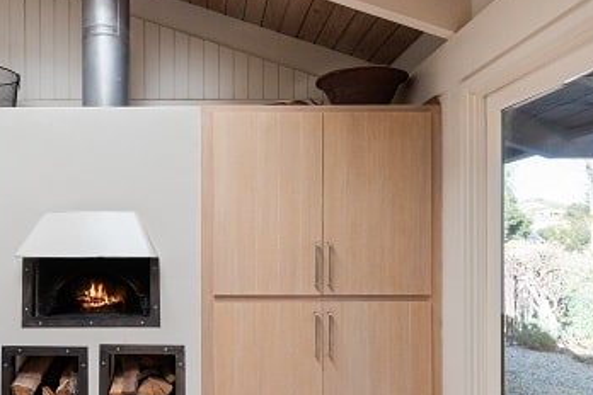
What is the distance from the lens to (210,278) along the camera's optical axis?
9.69ft

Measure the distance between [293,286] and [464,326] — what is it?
815 millimetres

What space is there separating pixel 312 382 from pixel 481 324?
855 millimetres

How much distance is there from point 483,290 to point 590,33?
3.82 ft

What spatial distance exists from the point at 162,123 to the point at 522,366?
78.3 inches

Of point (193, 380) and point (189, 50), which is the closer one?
point (193, 380)

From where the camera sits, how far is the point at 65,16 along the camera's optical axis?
3.67m

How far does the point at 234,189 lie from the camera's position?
3.00 m

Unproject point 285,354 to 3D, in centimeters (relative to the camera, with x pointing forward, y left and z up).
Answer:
(297, 7, -80)

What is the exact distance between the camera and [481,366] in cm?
276

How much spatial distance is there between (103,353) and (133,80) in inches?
70.6

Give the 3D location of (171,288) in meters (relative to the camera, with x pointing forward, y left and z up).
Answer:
(2.92, 0.65, -0.47)

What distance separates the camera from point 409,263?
3.10 m

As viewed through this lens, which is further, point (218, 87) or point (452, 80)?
point (218, 87)

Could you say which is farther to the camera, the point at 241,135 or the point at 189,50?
the point at 189,50

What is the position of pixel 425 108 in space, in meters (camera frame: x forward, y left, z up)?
(3.16, -0.63, 0.45)

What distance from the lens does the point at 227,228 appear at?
298 centimetres

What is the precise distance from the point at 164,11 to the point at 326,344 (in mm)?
2318

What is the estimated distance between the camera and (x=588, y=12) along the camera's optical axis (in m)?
2.02

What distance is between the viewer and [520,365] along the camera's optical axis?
2577mm

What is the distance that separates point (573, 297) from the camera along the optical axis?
227 cm
